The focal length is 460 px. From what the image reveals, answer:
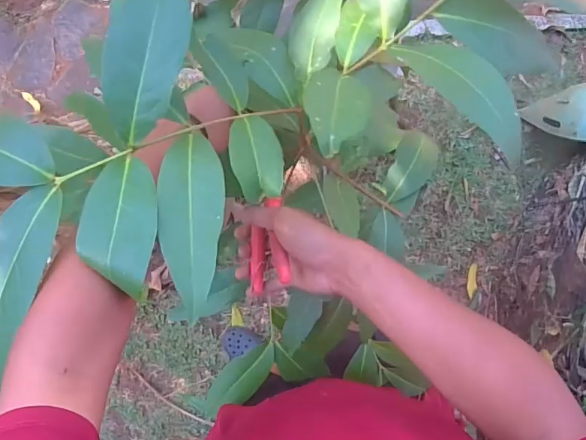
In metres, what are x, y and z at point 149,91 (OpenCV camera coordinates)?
(-0.103, -0.097, 0.319)

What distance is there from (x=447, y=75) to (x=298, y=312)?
0.315 metres

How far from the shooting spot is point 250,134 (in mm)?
366

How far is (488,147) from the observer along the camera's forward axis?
5.020 ft

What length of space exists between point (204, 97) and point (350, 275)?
237 millimetres

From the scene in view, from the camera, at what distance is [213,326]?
1.438m

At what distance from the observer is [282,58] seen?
0.430 m

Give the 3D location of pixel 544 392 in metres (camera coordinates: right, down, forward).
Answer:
(0.210, 0.132, 0.319)

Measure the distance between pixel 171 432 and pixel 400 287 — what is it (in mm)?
1334

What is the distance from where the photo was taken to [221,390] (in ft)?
2.216

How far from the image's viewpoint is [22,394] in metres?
0.237

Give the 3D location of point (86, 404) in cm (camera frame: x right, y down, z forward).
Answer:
(-13.9, 12.1, 27.0)

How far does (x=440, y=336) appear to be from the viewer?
1.254 ft

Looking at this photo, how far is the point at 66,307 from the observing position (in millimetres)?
282

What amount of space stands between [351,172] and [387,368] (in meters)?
0.243

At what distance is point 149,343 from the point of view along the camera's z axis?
1.423 m
